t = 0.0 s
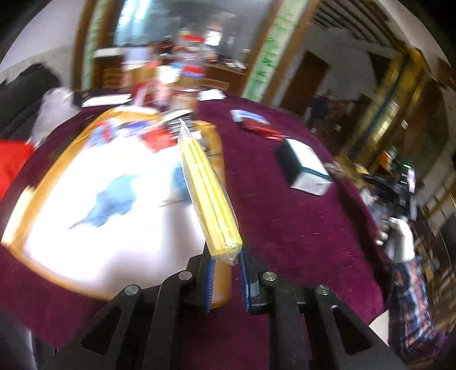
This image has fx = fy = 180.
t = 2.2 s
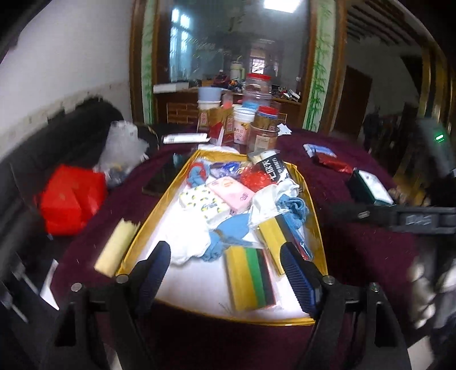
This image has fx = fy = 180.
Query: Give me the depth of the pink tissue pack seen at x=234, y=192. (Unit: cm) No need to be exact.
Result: 29 centimeters
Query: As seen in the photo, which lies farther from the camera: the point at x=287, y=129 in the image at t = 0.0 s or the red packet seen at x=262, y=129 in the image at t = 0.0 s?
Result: the point at x=287, y=129 in the image at t = 0.0 s
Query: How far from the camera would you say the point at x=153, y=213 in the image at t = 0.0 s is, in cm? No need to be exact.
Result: 20 centimeters
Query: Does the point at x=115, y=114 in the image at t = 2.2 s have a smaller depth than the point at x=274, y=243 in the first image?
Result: nope
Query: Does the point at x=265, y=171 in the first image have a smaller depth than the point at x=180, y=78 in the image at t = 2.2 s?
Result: yep
